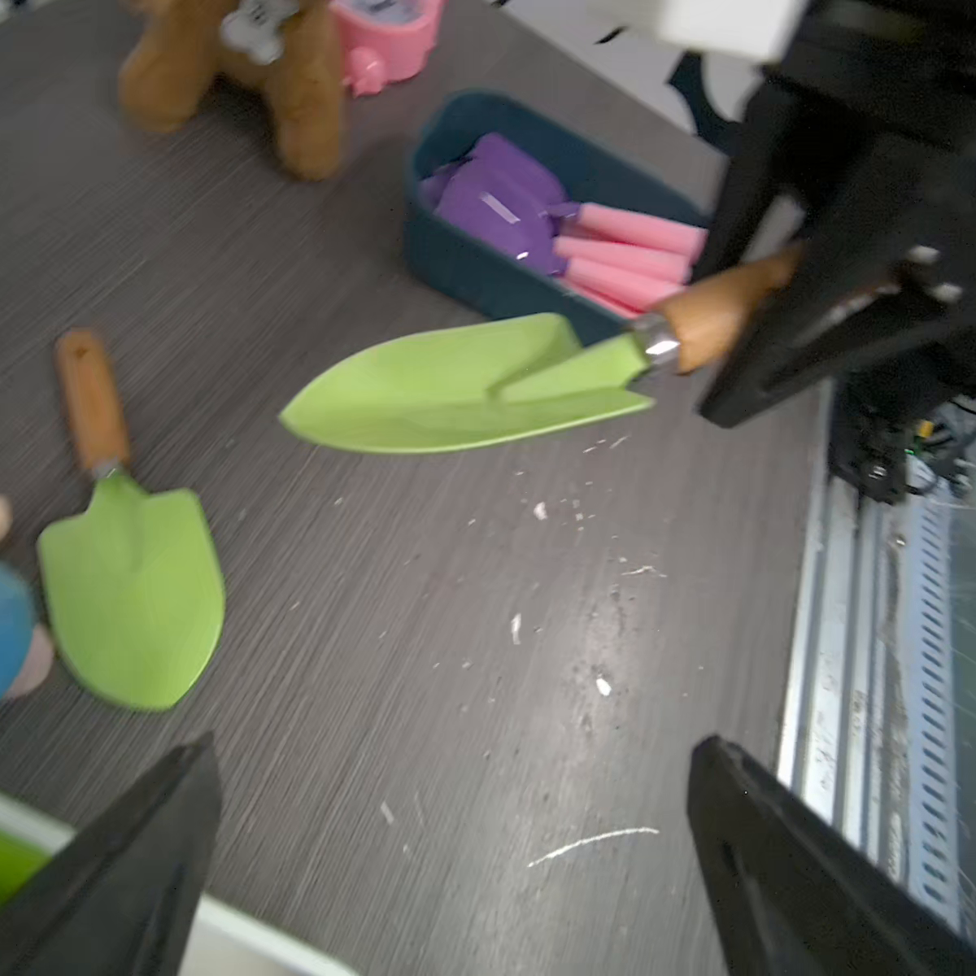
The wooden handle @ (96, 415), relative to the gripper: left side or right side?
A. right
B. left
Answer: B
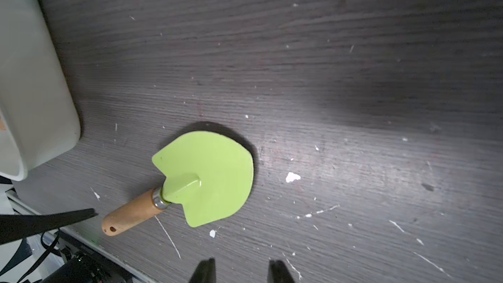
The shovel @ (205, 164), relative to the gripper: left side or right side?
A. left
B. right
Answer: A
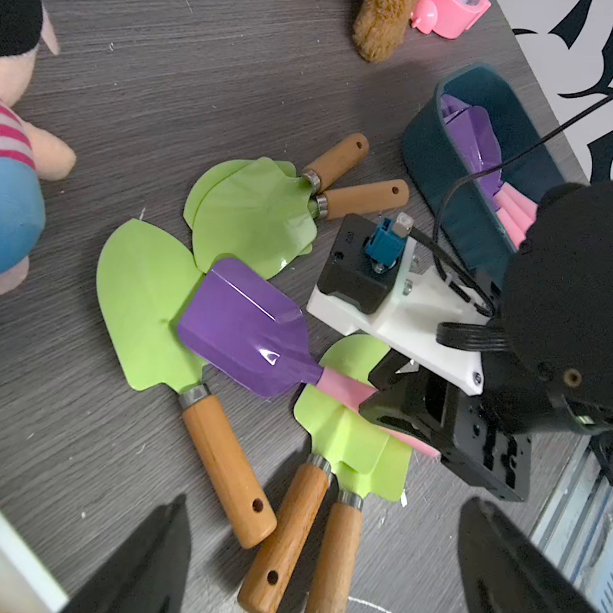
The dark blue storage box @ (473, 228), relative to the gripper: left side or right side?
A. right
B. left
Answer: A
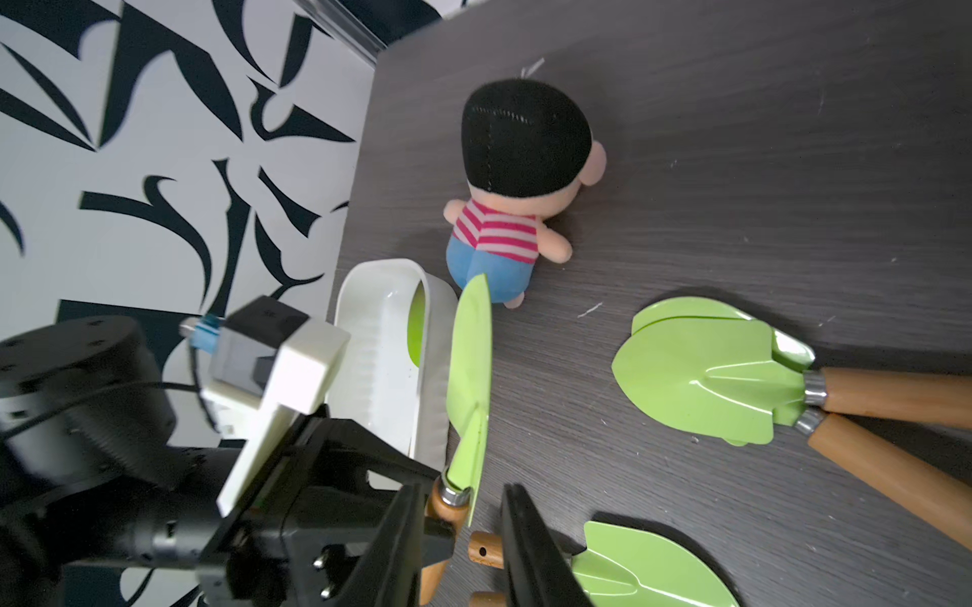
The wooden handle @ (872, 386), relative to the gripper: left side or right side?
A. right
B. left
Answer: A
